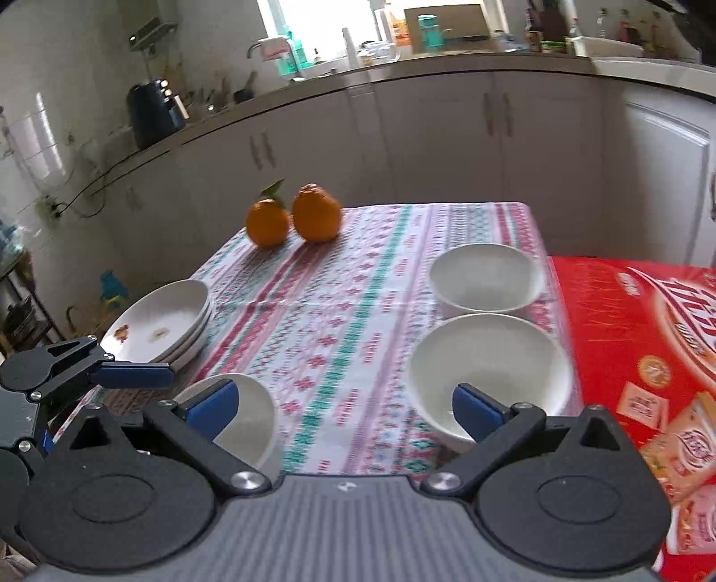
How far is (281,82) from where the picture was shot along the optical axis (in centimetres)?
134.9

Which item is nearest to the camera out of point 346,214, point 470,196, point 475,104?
point 346,214

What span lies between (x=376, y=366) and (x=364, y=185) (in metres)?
0.957

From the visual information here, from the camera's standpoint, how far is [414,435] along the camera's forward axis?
23.2 centimetres

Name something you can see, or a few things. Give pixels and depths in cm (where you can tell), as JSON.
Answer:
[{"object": "patterned tablecloth", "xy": [349, 291], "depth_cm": 40.5}, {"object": "red box", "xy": [649, 357]}]

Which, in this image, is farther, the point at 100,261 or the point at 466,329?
the point at 100,261

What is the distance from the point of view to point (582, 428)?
0.067 meters

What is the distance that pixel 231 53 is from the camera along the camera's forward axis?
4.175ft

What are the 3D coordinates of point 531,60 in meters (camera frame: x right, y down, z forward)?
(0.540, -0.722, 0.658)

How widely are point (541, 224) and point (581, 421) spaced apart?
117.6 cm

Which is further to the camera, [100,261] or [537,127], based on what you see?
[100,261]

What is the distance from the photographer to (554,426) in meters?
0.074

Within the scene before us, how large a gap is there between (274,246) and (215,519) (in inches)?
21.51

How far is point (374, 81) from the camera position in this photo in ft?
2.866

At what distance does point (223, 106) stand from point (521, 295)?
5.778ft

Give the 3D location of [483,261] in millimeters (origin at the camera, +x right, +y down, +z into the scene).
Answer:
(139, -47, 319)

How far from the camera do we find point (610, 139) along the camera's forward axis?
0.700m

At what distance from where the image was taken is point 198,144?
114.9 centimetres
